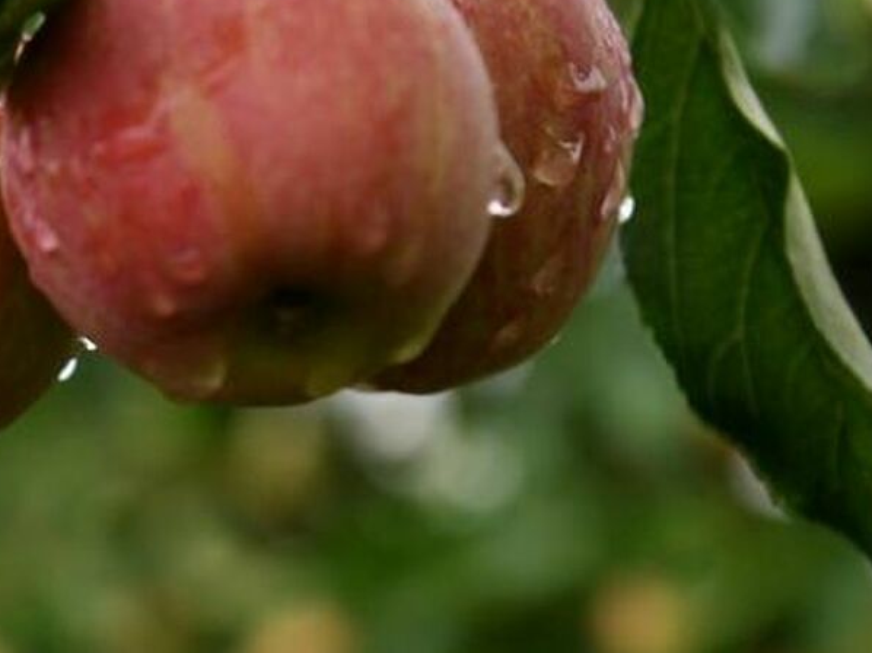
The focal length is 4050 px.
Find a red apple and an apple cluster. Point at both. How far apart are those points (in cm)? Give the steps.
Red apple: at (254, 158), depth: about 59.0 cm
Apple cluster: at (168, 190), depth: about 59.6 cm
Difference across the image: about 1.3 cm
Depth difference = 59.6 - 59.0 = 0.6 cm
Distance = sqrt(difference across the image^2 + depth difference^2) = sqrt(1.3^2 + 0.6^2) = 1.4 cm
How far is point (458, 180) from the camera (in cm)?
59.6
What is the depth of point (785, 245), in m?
0.724
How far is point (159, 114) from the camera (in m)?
0.597
